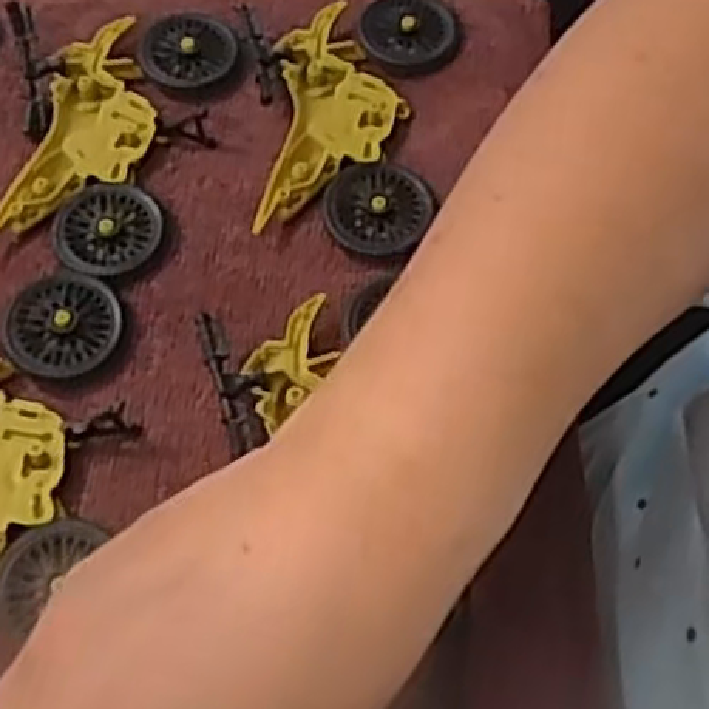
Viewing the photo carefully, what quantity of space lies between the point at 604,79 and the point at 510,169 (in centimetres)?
3.7

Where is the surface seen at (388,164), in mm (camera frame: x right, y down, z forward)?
(12, -67, 386)

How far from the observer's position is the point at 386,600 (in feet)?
0.749

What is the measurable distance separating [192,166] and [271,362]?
0.094 metres

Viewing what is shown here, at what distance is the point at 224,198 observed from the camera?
0.390m

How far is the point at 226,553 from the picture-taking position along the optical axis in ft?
0.768

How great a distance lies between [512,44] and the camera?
415 millimetres

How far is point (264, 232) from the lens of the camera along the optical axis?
0.379 metres

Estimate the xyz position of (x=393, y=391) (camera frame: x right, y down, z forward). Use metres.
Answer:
(0.008, 0.008, 0.242)

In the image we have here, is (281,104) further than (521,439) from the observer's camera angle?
Yes

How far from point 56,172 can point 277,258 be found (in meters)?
0.087

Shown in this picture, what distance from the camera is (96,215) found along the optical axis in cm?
37.8

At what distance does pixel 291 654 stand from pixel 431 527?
3.7 centimetres

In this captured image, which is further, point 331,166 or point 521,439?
point 331,166

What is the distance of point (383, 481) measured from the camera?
23.2 centimetres

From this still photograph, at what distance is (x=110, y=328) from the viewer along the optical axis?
35.9 centimetres

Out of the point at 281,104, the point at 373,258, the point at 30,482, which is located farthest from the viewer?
the point at 281,104

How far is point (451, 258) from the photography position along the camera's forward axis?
25.9 cm

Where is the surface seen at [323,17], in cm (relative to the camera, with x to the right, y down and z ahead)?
(-1.2, -13.0, 41.7)

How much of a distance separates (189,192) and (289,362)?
0.279 feet

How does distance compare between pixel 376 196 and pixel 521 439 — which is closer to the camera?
pixel 521 439

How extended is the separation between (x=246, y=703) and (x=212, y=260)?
7.17 inches

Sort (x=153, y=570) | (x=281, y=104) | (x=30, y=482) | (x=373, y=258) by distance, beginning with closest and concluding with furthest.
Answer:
1. (x=153, y=570)
2. (x=30, y=482)
3. (x=373, y=258)
4. (x=281, y=104)
